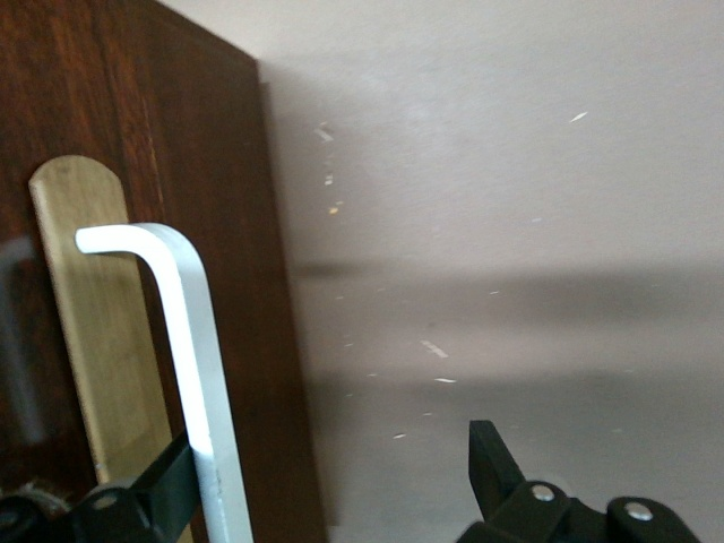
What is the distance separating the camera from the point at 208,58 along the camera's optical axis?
0.21 m

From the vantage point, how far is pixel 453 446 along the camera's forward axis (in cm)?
27.2

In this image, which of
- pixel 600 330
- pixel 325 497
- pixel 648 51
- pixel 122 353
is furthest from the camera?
pixel 325 497

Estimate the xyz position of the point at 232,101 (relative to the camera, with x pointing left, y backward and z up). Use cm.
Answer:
(6.9, -22.6, 9.1)

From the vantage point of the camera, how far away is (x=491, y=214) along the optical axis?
0.789 ft

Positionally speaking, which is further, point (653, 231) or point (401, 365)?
point (401, 365)

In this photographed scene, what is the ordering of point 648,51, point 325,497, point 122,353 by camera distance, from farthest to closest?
point 325,497
point 648,51
point 122,353

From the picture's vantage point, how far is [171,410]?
157 mm

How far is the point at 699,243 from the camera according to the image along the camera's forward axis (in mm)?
217

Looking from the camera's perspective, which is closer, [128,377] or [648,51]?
[128,377]

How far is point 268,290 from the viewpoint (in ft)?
0.81

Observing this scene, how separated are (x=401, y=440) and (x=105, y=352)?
196 millimetres

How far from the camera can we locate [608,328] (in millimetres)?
236

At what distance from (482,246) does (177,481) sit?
18.7cm

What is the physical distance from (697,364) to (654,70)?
151mm

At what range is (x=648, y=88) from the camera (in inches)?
8.28

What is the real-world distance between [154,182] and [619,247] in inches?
8.74

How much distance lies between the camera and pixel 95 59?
14.5 cm

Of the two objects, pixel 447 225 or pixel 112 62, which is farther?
pixel 447 225

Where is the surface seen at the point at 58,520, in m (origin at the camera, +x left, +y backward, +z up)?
(0.071, -0.101, -0.057)

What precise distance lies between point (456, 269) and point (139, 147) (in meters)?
0.17

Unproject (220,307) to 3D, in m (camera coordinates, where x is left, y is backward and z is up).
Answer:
(0.066, -0.200, -0.014)

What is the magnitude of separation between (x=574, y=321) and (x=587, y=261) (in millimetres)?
34
